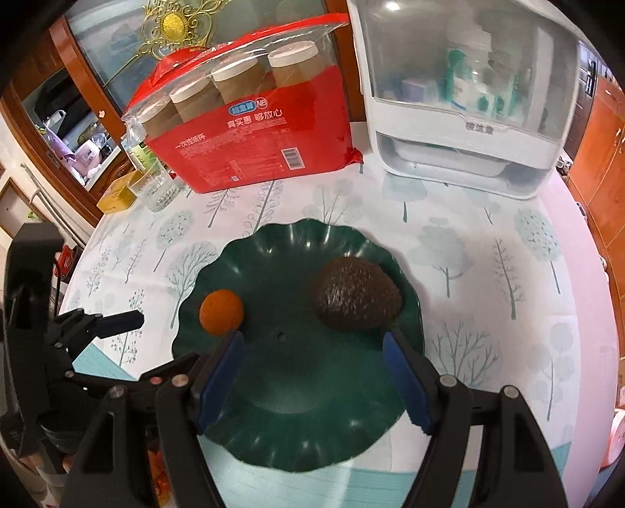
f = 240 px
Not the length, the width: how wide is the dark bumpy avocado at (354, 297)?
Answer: 6.5 centimeters
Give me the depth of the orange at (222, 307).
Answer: 20.8 centimeters
